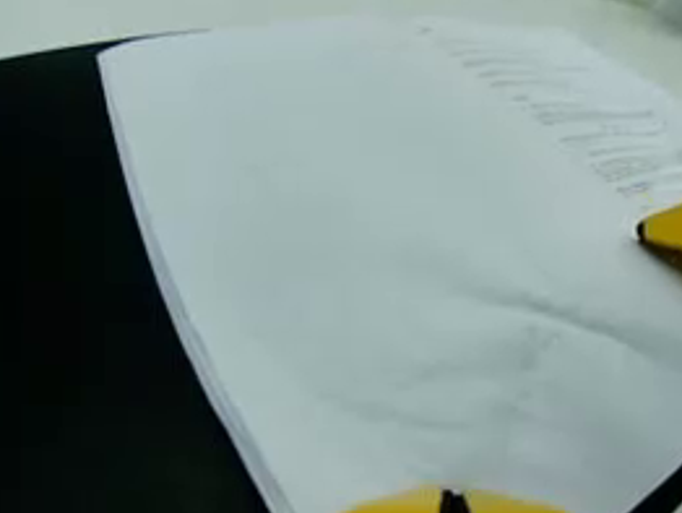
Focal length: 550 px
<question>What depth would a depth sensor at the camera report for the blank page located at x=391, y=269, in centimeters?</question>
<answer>17.6</answer>
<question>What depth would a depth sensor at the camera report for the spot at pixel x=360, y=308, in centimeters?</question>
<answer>16.3</answer>
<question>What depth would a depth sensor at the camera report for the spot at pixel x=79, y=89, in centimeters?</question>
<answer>23.5</answer>
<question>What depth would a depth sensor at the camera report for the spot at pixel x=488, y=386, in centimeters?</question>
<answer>14.6</answer>
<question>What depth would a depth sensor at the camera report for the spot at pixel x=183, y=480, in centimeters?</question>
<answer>11.9</answer>
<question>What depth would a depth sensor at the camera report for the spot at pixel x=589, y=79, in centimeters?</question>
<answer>34.1</answer>
